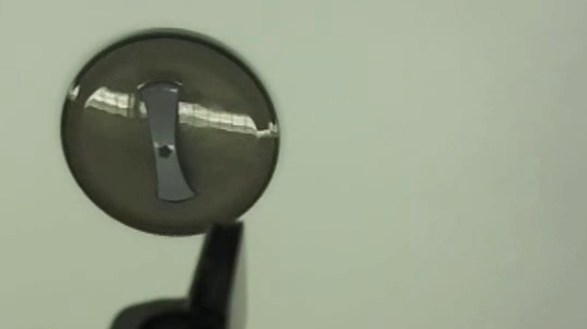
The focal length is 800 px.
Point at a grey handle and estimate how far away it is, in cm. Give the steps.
Pixel: (158, 92)
Opposite edges: (158, 82), (175, 201)
Apparent span = sqrt((175 - 158)^2 + (201 - 82)^2) = 120 px
True span ≈ 6.5 cm
Depth = focal length * true span / apparent span = 800 * 6.5 / 120 = 43.3 cm
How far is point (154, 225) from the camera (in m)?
0.435
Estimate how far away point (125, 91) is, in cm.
40.6
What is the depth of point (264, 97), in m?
0.407
